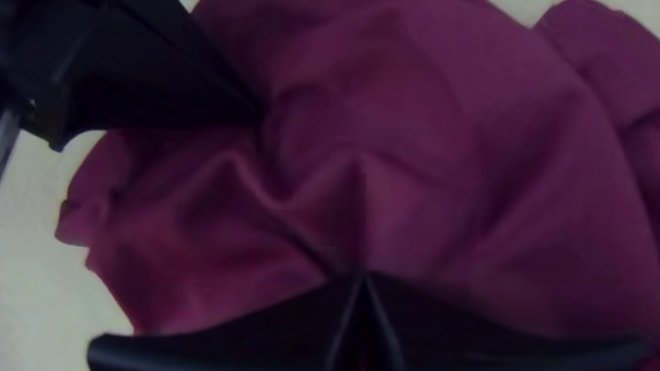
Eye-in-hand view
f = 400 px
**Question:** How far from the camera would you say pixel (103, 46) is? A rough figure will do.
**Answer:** 10 centimetres

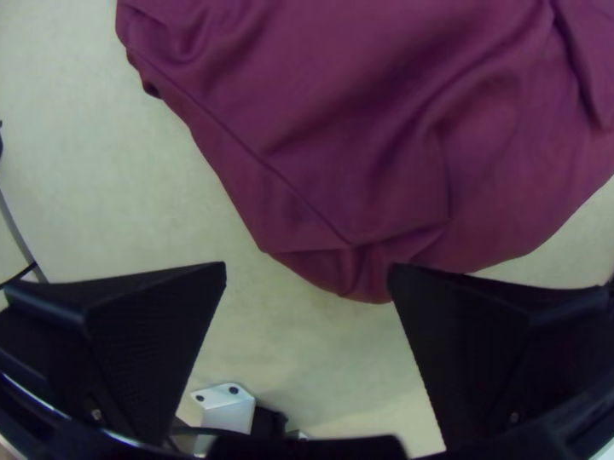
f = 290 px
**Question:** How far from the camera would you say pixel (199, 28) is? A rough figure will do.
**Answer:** 10 centimetres

